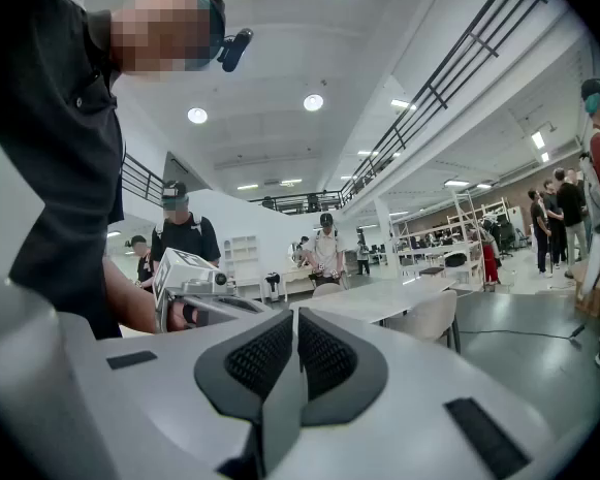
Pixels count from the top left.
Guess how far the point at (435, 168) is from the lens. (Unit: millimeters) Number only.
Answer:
2561
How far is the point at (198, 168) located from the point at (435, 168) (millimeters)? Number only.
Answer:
7541
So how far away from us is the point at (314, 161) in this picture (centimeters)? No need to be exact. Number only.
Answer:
688
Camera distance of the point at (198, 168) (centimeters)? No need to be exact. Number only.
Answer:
520
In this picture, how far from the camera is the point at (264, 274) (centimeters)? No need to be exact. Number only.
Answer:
421
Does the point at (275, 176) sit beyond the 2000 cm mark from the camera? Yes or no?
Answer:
no
